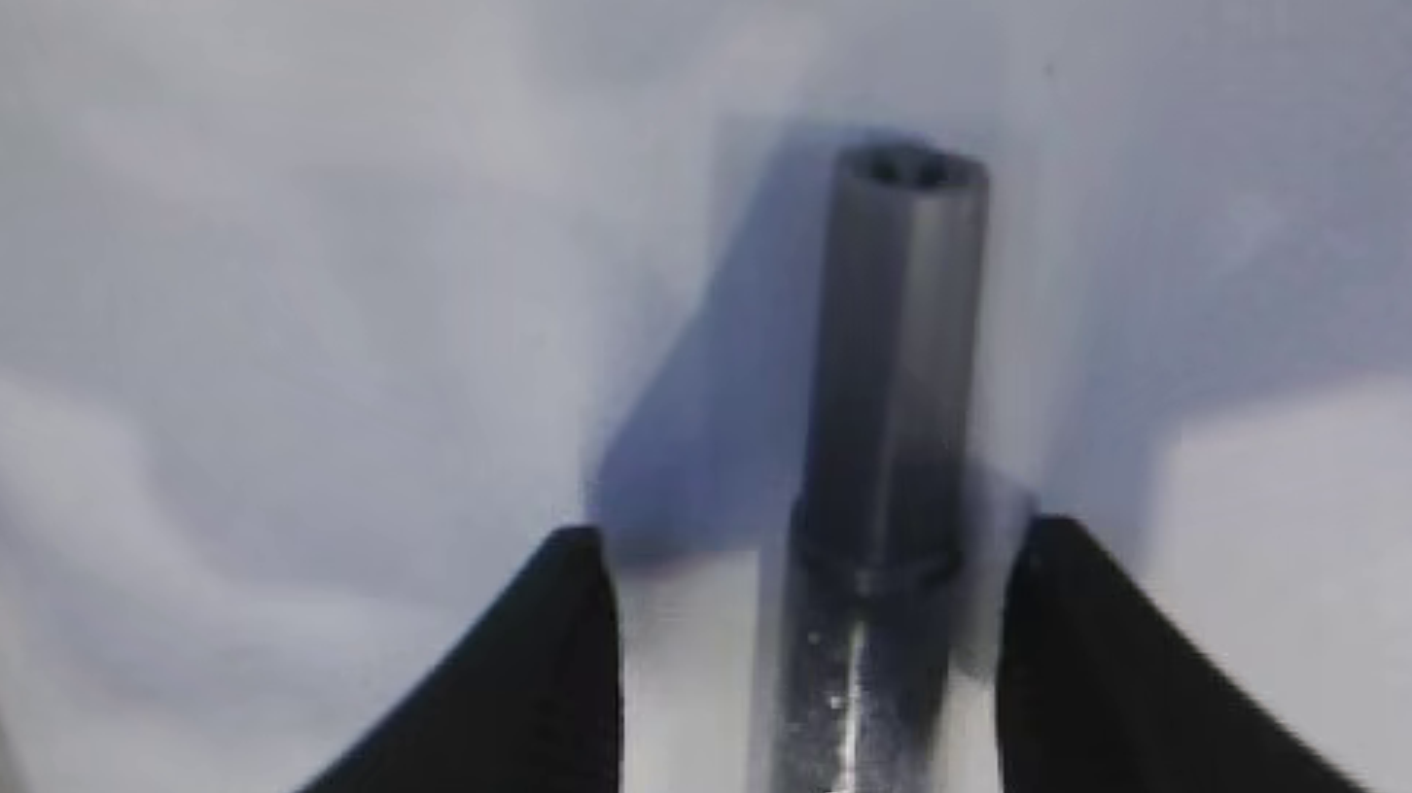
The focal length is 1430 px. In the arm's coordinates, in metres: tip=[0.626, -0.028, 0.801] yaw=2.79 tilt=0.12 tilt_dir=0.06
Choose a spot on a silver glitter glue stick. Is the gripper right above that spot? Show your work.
Silver glitter glue stick: at (867, 785)
Where the gripper would land: (800, 562)
Offset right in the image ≈ 0.006 m
Offset up in the image ≈ -0.015 m
Image right, in the arm's axes = (cos(yaw), sin(yaw)) = (cos(2.79), sin(2.79)) = (-0.939, 0.344)
Image up, in the arm's axes = (-sin(yaw), cos(yaw)) = (-0.344, -0.939)
Move = offset right · image right + offset up · image up = 0.006 · (-0.939, 0.344) + (-0.015) · (-0.344, -0.939) = (0.000, 0.016) m
Goal = tip + move = (0.626, -0.028) + (0.000, 0.016) = (0.626, -0.012) m
Length of the move = √(0.000² + 0.016²) = 0.016 m
Lined up (within 0.02 m)? 0.016 < 0.02, so yes
